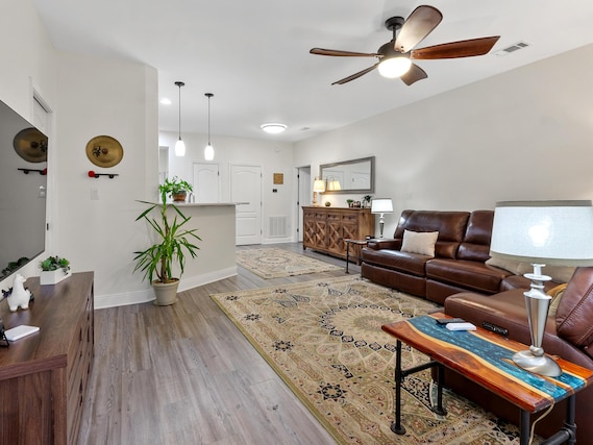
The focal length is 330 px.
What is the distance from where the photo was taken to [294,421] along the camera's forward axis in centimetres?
175

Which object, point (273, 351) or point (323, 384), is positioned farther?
point (273, 351)

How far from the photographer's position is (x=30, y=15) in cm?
251

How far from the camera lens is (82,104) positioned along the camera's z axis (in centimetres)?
347

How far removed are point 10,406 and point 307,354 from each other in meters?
1.74

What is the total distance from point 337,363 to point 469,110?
12.2ft

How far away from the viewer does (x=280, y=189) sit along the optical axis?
8.59m

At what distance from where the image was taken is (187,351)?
2543mm

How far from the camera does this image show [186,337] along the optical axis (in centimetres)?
281

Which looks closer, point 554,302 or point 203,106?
point 554,302

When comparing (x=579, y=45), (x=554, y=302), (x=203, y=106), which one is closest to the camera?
(x=554, y=302)

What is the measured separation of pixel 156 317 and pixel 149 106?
2309 millimetres

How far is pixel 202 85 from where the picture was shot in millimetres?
4348

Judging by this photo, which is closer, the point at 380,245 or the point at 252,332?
the point at 252,332

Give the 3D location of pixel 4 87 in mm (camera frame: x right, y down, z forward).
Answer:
(-1704, -793, 1976)

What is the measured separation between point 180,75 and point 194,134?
12.0 feet

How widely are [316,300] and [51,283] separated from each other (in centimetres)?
243

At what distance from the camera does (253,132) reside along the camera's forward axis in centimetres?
737

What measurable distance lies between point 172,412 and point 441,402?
149 cm

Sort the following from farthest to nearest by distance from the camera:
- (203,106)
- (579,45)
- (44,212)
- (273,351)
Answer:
(203,106), (579,45), (273,351), (44,212)

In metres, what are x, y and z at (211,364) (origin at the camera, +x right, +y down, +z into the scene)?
(-0.61, 1.01, 2.35)

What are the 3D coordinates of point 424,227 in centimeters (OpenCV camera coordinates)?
(178, 7, 444)

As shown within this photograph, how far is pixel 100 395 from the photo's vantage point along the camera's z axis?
6.56ft
